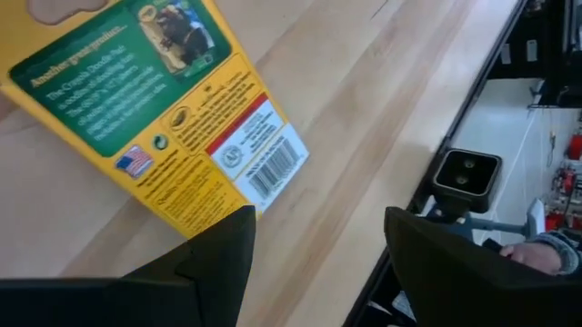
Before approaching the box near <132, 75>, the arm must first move 6.2 cm left and 5.1 cm up.
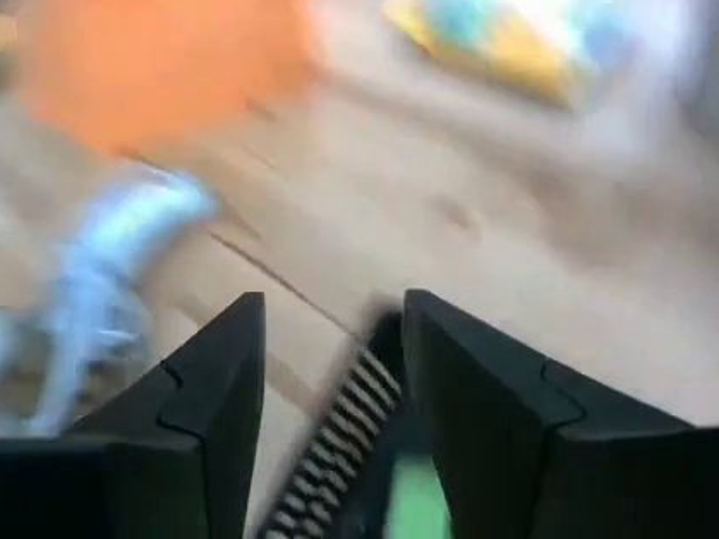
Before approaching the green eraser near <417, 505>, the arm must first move 3.9 cm right and 12.3 cm down.
